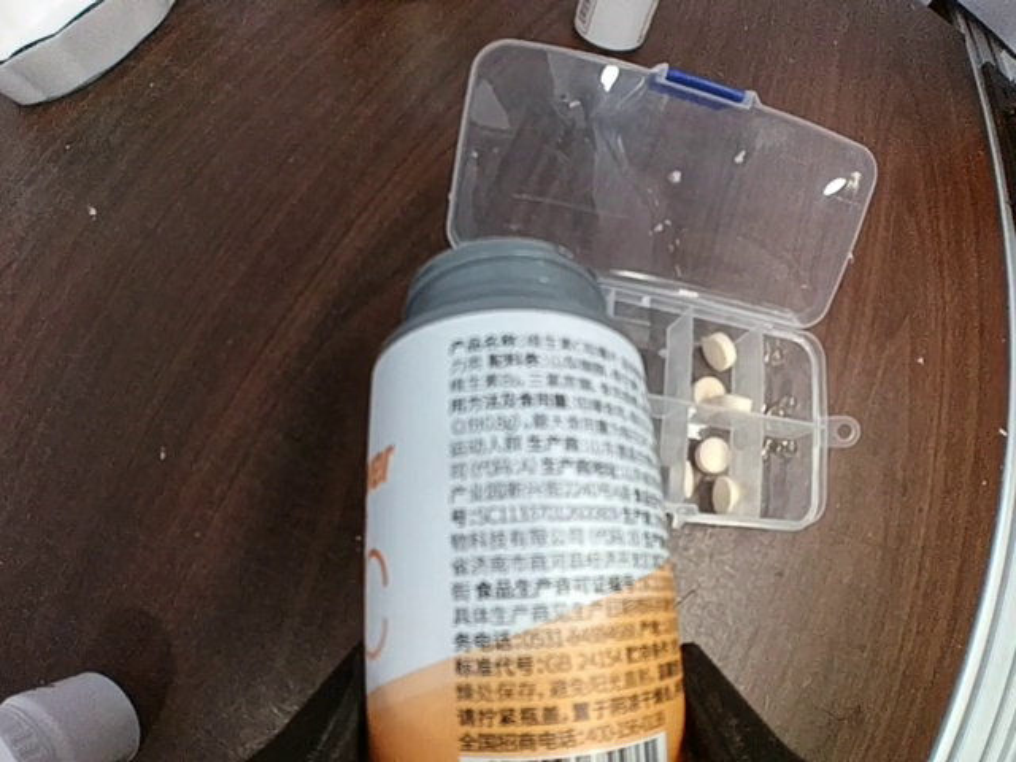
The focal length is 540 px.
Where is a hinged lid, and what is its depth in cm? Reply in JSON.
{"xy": [683, 186], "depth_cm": 14.3}
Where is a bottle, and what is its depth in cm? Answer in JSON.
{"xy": [519, 623], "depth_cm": 6.2}
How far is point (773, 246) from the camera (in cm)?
15.1
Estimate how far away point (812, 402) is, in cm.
16.1
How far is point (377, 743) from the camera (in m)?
0.064
